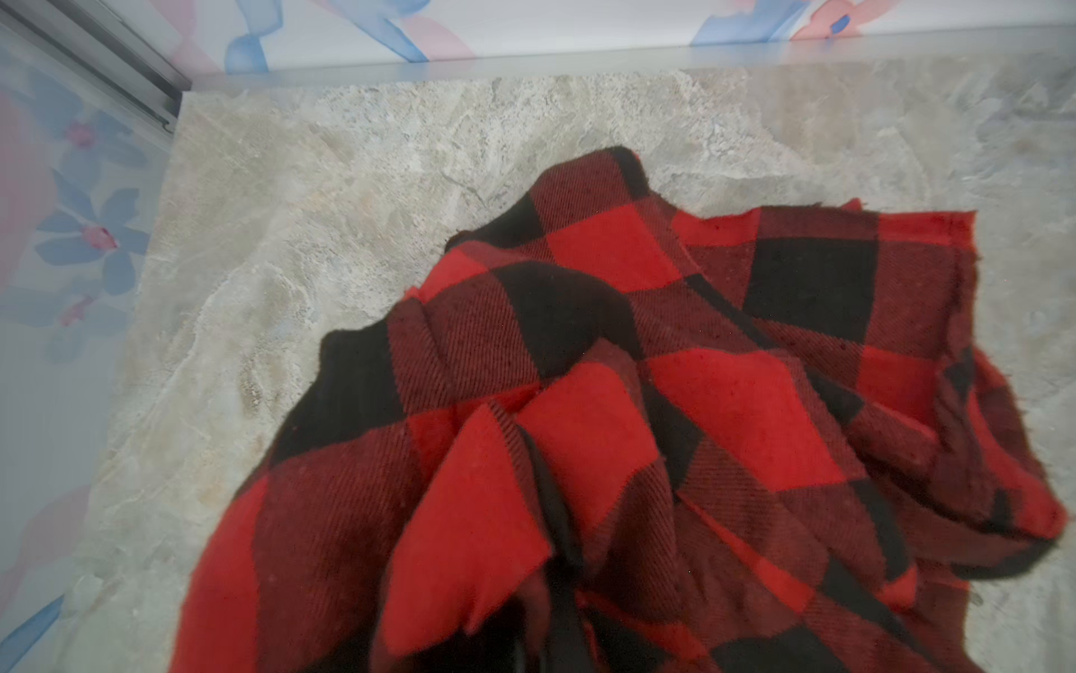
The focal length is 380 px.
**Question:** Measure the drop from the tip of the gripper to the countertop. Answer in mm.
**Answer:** The tips are 80 mm up.

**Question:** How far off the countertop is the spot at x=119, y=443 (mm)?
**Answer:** Its height is 0 mm.

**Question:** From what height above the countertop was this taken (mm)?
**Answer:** It's 180 mm up.

